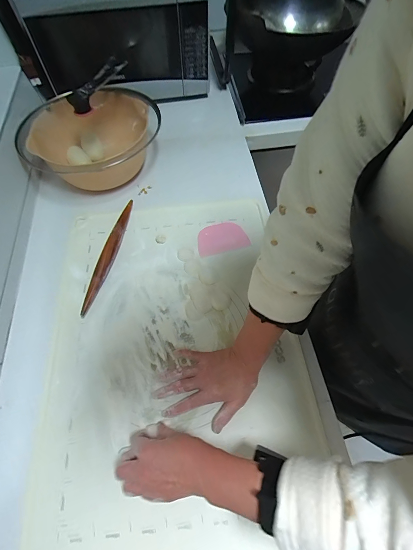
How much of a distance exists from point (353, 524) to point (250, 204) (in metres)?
0.579

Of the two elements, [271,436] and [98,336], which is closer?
[271,436]

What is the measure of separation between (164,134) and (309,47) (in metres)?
0.456

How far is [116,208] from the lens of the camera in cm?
66.3

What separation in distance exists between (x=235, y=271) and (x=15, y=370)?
442mm

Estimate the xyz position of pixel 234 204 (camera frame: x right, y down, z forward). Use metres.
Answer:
(0.066, -0.166, 0.662)

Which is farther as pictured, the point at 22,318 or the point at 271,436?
the point at 22,318

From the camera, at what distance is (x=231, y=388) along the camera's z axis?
0.423 metres

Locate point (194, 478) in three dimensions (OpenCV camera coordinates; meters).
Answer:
(-0.014, 0.235, 0.304)

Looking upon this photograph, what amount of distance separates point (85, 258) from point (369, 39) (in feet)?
1.779

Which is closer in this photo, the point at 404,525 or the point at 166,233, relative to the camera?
the point at 404,525

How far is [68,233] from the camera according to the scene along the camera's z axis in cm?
59.0

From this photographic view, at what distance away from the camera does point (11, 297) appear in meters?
0.489

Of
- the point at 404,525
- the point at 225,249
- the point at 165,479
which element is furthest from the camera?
the point at 225,249

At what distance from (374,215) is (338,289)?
17.3 centimetres

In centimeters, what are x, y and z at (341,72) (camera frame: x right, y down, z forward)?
(10.4, -15.5, 22.2)

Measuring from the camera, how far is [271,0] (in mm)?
735

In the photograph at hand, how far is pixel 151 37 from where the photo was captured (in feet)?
2.605

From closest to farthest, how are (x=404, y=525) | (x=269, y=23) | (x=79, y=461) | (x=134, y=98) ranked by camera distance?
(x=404, y=525) < (x=79, y=461) < (x=134, y=98) < (x=269, y=23)

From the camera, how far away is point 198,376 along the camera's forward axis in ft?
1.438

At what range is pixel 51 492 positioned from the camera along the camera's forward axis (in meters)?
0.378

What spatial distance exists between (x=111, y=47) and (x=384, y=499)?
3.663 feet

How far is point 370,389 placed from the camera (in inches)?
15.49
